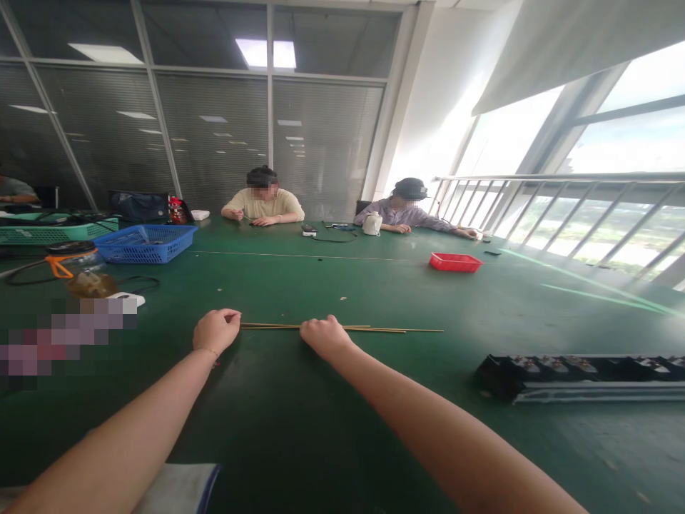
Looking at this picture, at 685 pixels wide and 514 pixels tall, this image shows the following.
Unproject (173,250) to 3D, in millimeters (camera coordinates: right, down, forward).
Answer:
(-596, -31, 708)

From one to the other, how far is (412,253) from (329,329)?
0.813 meters

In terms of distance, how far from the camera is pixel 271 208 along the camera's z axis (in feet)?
5.400

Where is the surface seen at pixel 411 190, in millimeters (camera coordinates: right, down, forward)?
(426, -565, 1536)

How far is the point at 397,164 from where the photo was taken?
2514 mm

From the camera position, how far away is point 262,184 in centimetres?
143.2

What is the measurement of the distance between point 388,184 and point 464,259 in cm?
195.8

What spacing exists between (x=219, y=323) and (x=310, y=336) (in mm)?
158

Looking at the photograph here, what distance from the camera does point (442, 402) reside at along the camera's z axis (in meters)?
0.231

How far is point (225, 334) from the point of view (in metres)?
0.339

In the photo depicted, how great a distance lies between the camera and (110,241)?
0.709m

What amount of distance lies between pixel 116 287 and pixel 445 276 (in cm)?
96.6

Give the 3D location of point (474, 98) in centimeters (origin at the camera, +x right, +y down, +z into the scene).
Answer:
(108.0, -177.6, 214.4)

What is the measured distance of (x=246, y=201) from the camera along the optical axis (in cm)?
156.1

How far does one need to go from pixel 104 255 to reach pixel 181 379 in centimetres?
74.0

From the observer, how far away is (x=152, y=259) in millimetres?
644

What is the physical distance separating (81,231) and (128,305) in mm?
734

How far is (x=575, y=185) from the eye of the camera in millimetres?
1440
